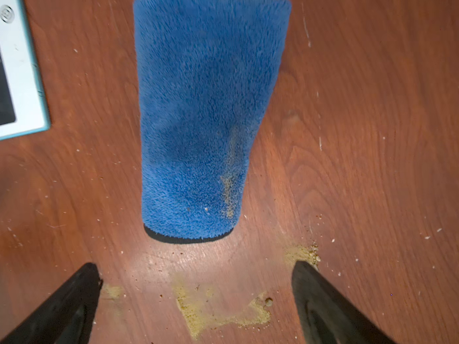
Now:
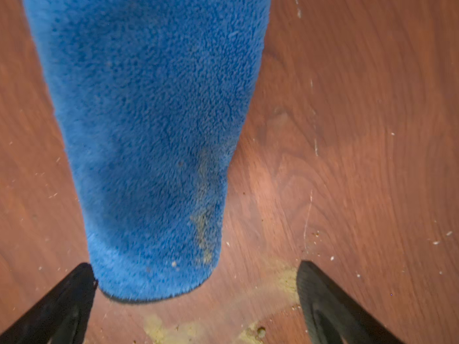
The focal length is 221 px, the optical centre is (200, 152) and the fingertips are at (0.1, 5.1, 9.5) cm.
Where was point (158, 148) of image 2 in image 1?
[206, 119]
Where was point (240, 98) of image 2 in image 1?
[262, 95]
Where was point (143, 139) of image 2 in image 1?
[198, 111]
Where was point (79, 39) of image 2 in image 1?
[168, 49]
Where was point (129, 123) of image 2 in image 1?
[190, 101]
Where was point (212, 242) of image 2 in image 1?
[234, 202]
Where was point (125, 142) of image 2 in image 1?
[186, 113]
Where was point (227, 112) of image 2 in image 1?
[252, 102]
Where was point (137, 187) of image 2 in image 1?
[189, 144]
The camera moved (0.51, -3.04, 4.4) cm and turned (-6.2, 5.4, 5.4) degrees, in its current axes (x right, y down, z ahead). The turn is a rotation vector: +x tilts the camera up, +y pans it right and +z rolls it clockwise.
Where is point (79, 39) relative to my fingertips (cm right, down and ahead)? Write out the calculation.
In image 1: (168, 49)
Lens distortion: small
With the camera's turn undone = (168, 49) rotated by (6.2, -5.4, -5.4) degrees = (132, 20)
Disparity in x = 132 - 79 = 53 px
Pixels from centre = 132 - 200 = -68 px
Depth = (focal length · move right - pixels from centre · move ahead) / disparity = (221 · 0.51 - (-68) · 4.4) / 53 = (112.71 - (-299.2)) / 53 = 411.91 / 53 = 7.8 cm
Right of the camera ≈ -4.3 cm
Down from the camera ≈ -3.7 cm
Offset = (right, down, depth) - fingertips = (-4.3, -3.7, 7.8) - (0.1, 5.1, 9.5) = (-4.4, -8.8, -1.7) cm
Between the fingers? no
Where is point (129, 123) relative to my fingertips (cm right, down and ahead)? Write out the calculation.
In image 1: (190, 101)
Lens distortion: small, but non-square pixels can throw off triangulation
Depth by eye ≈ 9.4 cm
Right of the camera = (x - centre x) · depth / focal length = (129 - 200) · 9.4 / 221 = -3.0 cm
Down from the camera = (y - centre y) · depth / focal length = (123 - 152) · 9.4 / 221 = -1.2 cm
Offset = (right, down, depth) - fingertips = (-3.0, -1.2, 9.4) - (0.1, 5.1, 9.5) = (-3.1, -6.3, -0.1) cm
Between the fingers? no
